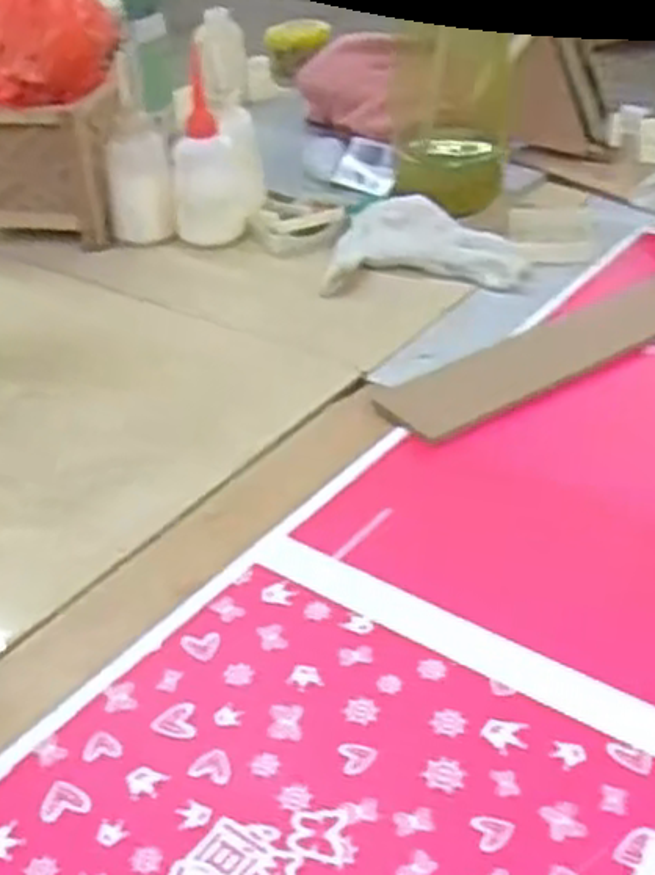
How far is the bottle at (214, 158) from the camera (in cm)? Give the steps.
Opposite edges: (193, 46), (213, 248)
Real size ≈ 18.3 cm
Size in pixels = √((213 - 193)² + (248 - 46)²) = 203 px
Focal length ≈ 1110 px
Distance = focal length × real size / size in pixels = 1110 × 18.3 / 203 = 100.1 cm
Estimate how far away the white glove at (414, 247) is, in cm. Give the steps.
Opposite edges: (326, 269), (530, 262)
Real size ≈ 17.5 cm
Size in pixels = √((530 - 326)² + (269 - 262)²) = 204 px
Distance = focal length × real size / size in pixels = 1110 × 17.5 / 204 = 95.2 cm
